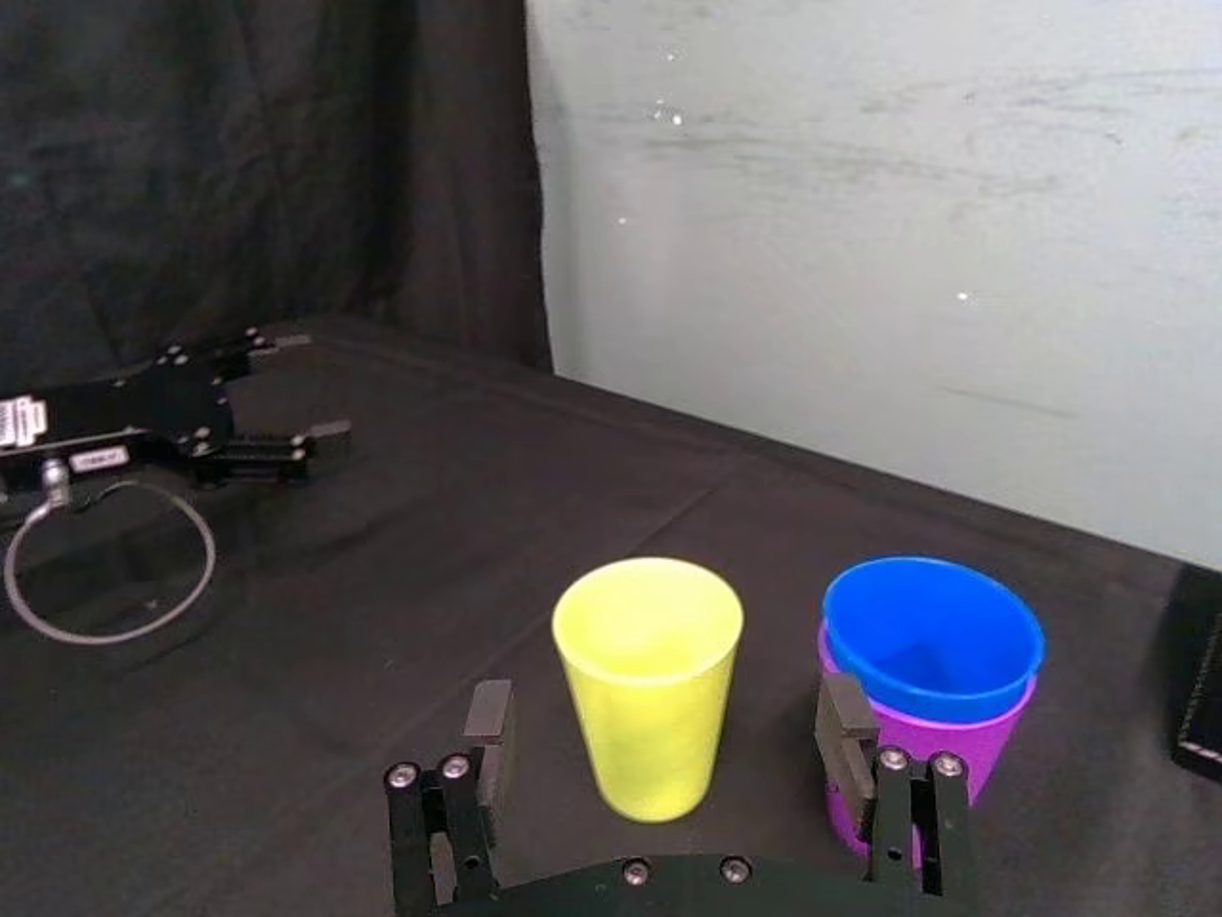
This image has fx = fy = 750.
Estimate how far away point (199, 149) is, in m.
0.714
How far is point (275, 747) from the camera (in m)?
0.318
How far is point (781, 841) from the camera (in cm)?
27.0
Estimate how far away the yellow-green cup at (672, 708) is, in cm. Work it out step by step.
Real size: about 9.3 cm
Edge pixels: (629, 560), (700, 800)
Apparent size = sqrt((700 - 629)^2 + (800 - 560)^2) = 250 px
Distance from the camera = focal length * real size / apparent size = 750 * 9.3 / 250 = 27.9 cm
